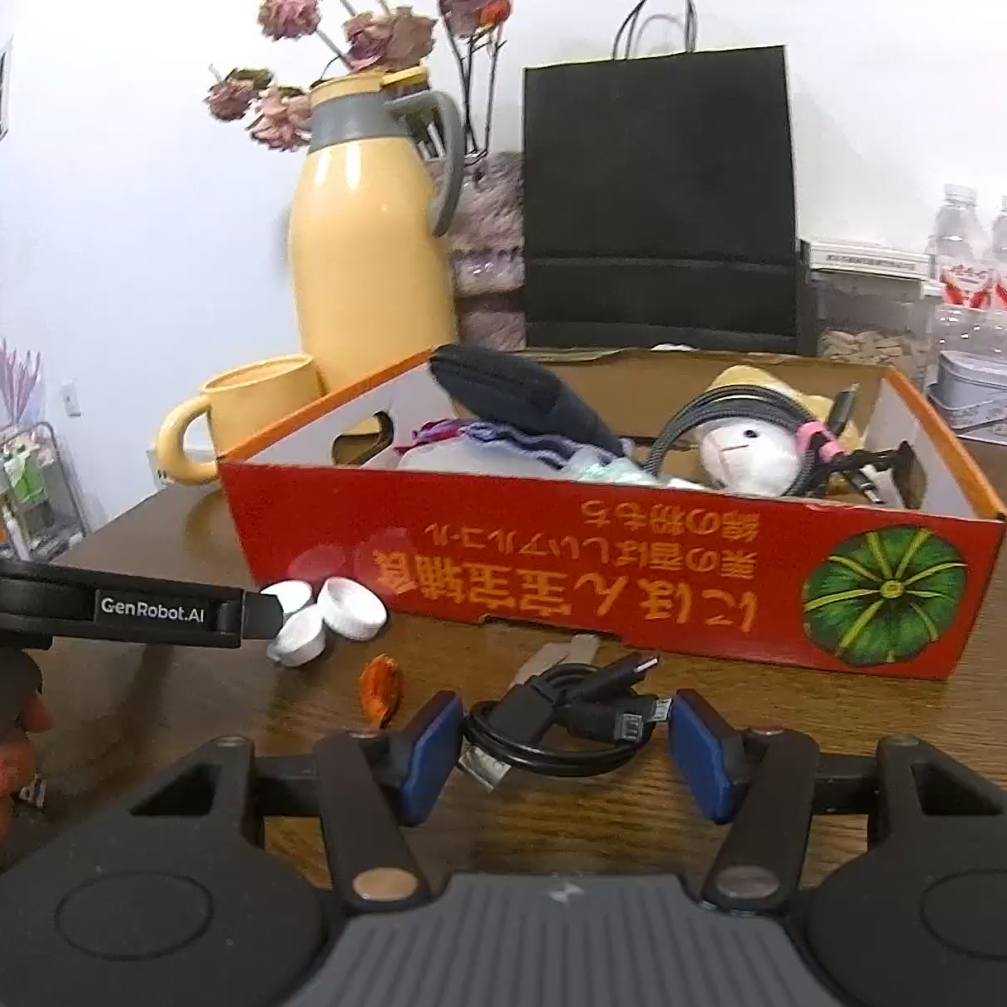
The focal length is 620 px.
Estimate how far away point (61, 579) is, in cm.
12.7
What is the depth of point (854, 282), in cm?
41.6
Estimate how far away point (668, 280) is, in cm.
49.9
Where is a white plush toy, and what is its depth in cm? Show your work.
Location: (752, 457)
Opposite edges: (699, 451), (800, 462)
Apparent size = √((800 − 699)² + (462 − 451)²) = 102 px
Real size ≈ 4.6 cm
Depth = focal length × real size / apparent size = 620 × 4.6 / 102 = 28.0 cm
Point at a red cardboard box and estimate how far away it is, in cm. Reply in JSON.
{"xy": [821, 584], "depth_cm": 19.5}
